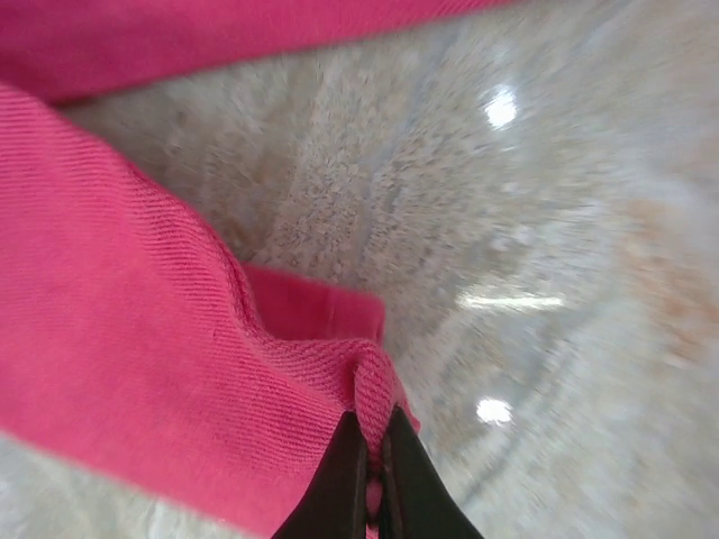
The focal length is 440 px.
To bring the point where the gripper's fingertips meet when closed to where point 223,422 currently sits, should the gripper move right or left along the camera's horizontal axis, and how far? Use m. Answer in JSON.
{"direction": "left", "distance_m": 0.050}

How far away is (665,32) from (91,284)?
18.6 cm

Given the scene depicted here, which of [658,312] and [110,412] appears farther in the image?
[110,412]

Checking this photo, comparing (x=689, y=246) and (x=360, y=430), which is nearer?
(x=360, y=430)

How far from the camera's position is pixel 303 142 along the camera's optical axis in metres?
0.130

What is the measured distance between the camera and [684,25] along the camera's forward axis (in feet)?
0.358

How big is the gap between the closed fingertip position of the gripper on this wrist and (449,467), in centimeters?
8.7

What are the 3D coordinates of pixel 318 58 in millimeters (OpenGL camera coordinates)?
(-13, 59, -122)

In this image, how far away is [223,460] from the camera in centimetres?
15.4

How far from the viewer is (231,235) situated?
5.65 inches

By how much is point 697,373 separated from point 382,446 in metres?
0.122

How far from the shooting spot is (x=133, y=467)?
6.63 inches

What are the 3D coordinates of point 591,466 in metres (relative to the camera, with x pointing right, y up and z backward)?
(0.082, -0.071, -0.158)

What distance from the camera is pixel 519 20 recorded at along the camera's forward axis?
113mm

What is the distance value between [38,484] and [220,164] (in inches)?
6.93

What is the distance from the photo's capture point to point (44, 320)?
6.26 inches

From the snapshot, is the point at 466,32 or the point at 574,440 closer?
the point at 466,32

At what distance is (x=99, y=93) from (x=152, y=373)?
0.092 metres

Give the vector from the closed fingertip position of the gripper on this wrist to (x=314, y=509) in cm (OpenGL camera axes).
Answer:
(-0.8, 0.4, 3.8)

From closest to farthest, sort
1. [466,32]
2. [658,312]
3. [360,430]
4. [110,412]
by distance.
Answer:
1. [360,430]
2. [466,32]
3. [658,312]
4. [110,412]

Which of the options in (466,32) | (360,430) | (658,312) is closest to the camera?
(360,430)

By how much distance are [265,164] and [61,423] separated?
132mm

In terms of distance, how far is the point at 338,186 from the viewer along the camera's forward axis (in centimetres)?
13.4

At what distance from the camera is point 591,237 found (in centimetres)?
13.0

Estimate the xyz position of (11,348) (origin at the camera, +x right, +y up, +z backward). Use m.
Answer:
(-0.132, -0.029, -0.164)

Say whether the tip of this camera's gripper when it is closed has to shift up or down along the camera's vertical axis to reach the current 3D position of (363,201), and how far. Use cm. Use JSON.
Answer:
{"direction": "up", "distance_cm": 5.6}
